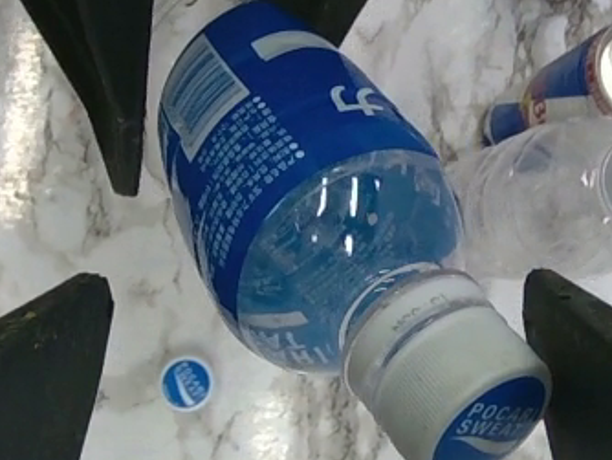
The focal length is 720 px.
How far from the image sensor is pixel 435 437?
4.58 inches

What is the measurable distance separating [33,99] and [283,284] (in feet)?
0.972

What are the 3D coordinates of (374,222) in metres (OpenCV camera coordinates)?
(0.014, -0.002, 0.147)

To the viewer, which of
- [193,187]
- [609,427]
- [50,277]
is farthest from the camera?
[50,277]

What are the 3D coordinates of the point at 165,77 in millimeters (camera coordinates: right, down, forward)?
(-37, -41, 192)

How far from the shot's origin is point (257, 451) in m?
0.397

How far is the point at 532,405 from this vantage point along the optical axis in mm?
124

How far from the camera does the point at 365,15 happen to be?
0.424m

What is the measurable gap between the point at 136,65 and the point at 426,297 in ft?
0.333

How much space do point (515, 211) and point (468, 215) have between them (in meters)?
0.044

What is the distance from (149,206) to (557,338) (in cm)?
30.6

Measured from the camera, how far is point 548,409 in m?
0.129

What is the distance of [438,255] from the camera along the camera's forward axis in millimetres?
156

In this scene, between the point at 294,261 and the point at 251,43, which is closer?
the point at 294,261

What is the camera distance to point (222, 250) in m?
0.154

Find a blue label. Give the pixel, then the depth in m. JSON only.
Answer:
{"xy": [240, 140], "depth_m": 0.157}

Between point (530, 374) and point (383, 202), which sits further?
point (383, 202)

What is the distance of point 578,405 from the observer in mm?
115
